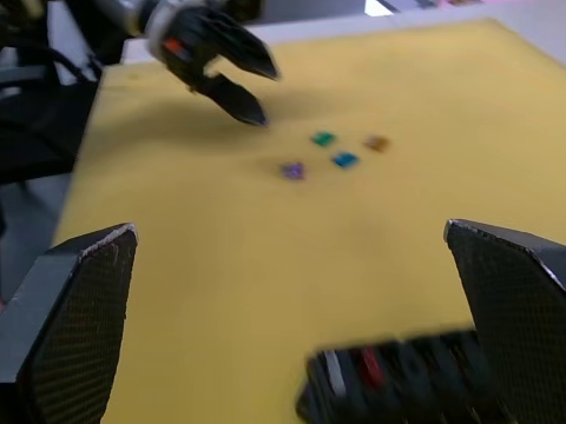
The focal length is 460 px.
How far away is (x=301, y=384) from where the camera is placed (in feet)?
0.849

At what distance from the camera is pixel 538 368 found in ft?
0.250

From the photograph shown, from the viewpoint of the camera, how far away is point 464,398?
0.221 metres

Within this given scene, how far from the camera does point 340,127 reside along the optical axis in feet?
1.491

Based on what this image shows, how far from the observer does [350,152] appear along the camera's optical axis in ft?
1.390

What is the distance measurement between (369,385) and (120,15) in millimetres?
386

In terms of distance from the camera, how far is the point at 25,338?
0.058 m

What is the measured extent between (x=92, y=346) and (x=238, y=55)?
359mm

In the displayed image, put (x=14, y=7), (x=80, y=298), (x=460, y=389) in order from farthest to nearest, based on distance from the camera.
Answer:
(x=14, y=7)
(x=460, y=389)
(x=80, y=298)

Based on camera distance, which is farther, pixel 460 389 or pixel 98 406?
pixel 460 389

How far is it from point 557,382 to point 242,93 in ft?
1.389

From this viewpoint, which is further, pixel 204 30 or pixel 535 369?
pixel 204 30

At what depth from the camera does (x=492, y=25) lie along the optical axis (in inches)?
25.96

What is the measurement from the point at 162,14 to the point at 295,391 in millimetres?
331

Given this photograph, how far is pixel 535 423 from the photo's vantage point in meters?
0.078

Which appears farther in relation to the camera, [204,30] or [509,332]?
[204,30]

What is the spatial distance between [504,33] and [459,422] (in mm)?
572

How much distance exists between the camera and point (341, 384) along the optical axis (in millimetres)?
220

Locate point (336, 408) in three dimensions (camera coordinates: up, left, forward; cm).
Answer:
(-8.9, -2.4, 21.5)

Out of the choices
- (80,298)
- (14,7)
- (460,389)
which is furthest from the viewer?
(14,7)

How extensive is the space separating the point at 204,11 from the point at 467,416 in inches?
14.35

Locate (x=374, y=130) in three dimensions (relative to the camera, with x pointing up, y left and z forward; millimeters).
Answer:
(79, -87, 450)

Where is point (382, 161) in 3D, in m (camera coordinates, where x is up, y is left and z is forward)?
(0.044, -0.086, 0.412)
